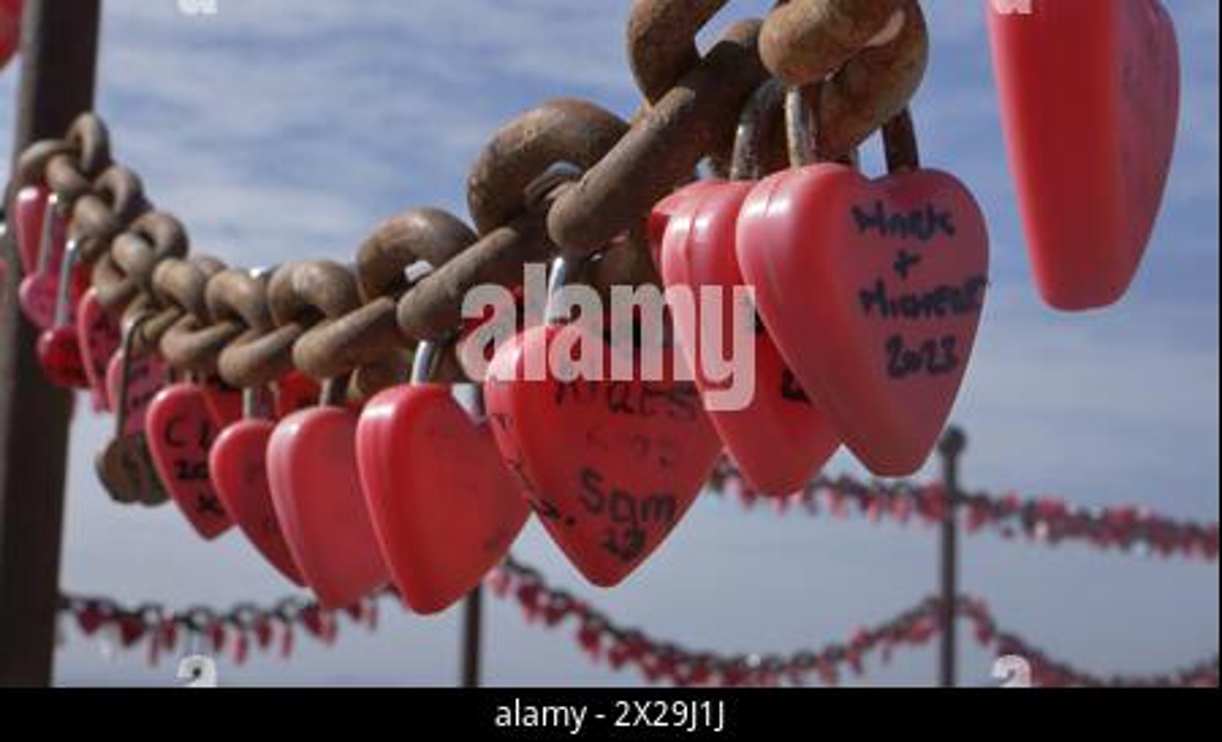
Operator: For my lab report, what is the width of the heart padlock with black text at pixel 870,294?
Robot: approx. 4.9 cm
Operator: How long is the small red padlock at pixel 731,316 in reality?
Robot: approx. 6.5 cm
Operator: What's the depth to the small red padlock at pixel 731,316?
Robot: approx. 44.9 cm
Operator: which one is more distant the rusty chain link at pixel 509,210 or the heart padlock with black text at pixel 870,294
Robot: the rusty chain link
